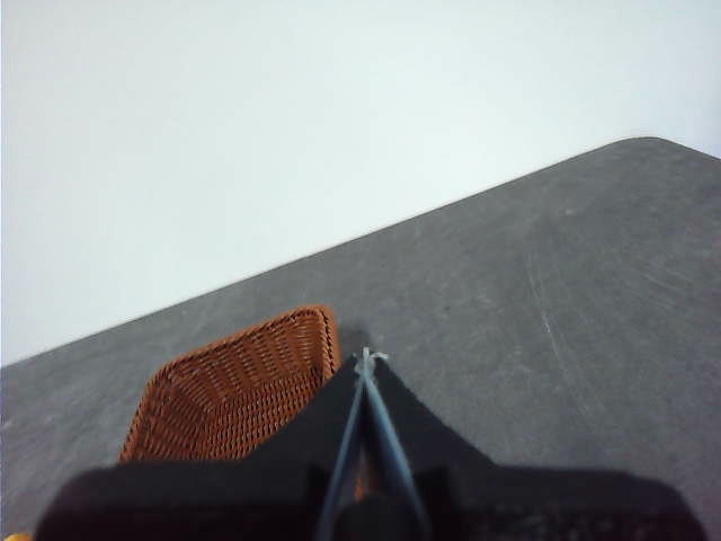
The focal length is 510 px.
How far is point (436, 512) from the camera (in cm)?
6.2
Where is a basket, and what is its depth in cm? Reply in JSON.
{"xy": [223, 397], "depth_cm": 52.6}
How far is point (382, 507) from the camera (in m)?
0.078
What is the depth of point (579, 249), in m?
0.560
